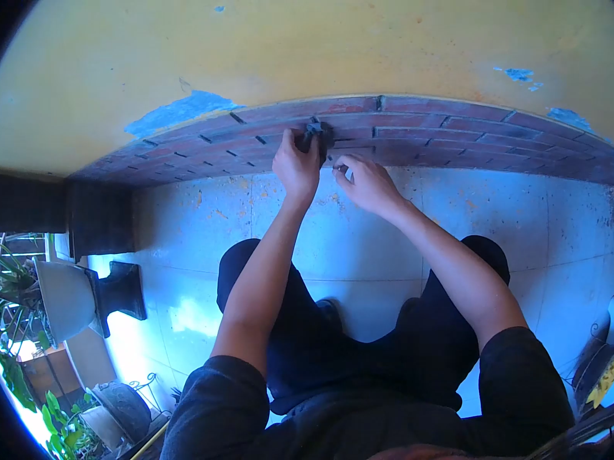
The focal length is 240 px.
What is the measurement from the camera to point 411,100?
0.302 meters

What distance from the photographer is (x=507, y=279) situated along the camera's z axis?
35.0 centimetres

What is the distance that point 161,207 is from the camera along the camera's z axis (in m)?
0.940

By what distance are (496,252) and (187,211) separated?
3.451 ft

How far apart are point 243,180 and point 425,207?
65.5cm

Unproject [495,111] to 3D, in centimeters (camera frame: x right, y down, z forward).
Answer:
(32.2, -20.6, 27.1)

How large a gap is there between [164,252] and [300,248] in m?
0.652

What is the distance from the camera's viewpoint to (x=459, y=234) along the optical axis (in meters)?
0.667

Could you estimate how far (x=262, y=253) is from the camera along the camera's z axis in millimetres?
384

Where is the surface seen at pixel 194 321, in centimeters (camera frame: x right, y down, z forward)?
(-51.6, 41.5, 93.3)

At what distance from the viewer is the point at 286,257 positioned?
0.401 metres

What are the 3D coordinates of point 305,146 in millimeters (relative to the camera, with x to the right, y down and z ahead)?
(-5, -156, 424)

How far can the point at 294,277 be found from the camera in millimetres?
509

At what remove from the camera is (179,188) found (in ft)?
3.027

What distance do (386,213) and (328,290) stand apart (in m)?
0.473

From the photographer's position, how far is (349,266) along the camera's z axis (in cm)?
75.2

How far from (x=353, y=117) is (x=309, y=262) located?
52.6 cm
